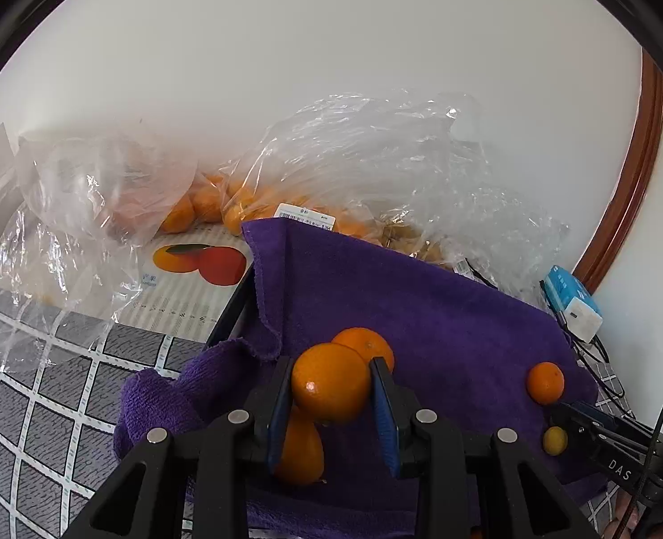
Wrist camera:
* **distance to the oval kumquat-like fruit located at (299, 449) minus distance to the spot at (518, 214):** -19.4 cm
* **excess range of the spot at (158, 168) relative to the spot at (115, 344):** 9.1 cm
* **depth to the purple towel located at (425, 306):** 23.8 cm
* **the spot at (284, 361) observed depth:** 10.6 cm
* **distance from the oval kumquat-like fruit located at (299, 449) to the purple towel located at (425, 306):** 17.9 cm
